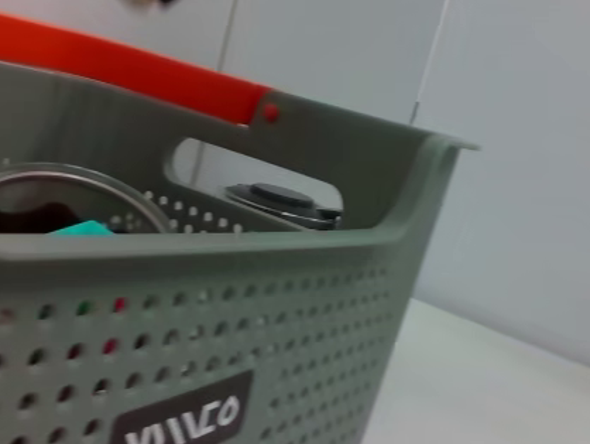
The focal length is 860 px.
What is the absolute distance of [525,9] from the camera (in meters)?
0.931

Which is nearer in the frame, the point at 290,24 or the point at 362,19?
the point at 290,24

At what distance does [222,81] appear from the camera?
0.459 m

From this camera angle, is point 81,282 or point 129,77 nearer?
point 81,282

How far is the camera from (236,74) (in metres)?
0.669

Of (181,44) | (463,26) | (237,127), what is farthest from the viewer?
(463,26)

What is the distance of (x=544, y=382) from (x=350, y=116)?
1.453 ft

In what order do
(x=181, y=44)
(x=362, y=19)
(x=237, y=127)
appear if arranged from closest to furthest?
(x=237, y=127)
(x=181, y=44)
(x=362, y=19)

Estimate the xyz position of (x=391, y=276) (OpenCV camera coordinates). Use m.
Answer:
(0.037, 0.021, 0.333)

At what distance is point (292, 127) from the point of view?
0.435 metres

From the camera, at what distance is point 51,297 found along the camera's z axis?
0.598 feet

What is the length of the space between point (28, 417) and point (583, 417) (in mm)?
595

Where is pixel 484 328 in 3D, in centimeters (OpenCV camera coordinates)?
(20.1, 11.3, 90.9)

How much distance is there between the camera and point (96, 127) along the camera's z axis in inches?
18.98

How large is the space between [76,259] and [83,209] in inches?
6.01

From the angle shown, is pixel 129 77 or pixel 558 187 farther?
pixel 558 187

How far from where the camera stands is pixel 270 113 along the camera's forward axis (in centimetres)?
44.3

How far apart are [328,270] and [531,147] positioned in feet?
2.288

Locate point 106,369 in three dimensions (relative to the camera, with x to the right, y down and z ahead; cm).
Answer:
(-4.4, 3.5, 20.3)

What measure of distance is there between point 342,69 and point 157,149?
0.372m

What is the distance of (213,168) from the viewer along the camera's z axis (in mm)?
677

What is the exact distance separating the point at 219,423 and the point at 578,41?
0.768 metres

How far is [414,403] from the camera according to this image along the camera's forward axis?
624mm
